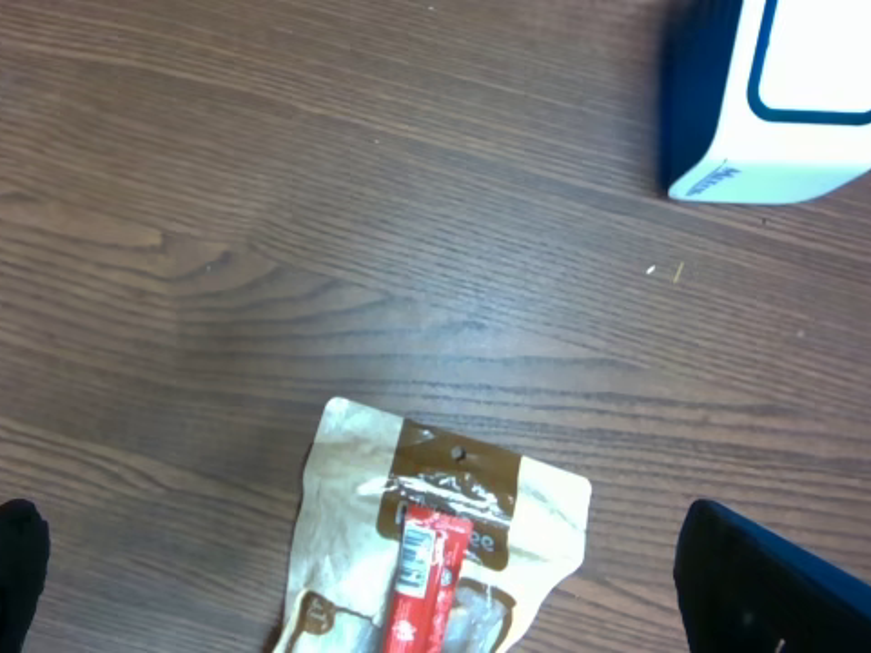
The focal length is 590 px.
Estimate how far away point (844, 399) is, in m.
0.338
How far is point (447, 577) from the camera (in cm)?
30.3
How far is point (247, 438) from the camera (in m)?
0.327
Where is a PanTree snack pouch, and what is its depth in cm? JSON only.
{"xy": [392, 465], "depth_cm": 32.7}
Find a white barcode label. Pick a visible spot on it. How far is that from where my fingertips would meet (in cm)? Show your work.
Where the fingertips would meet: at (347, 537), depth ~ 9.5 cm
White barcode label: at (416, 550), depth ~ 30.5 cm
Ahead = object depth - fingertip depth = 30.5 - 9.5 = 21.0 cm
Right of the fingertips ~ 3.4 cm
Down from the fingertips ~ 8.1 cm
Distance = sqrt(ahead**2 + right**2 + down**2) = sqrt(21.0**2 + 3.4**2 + 8.1**2) = 22.8 cm
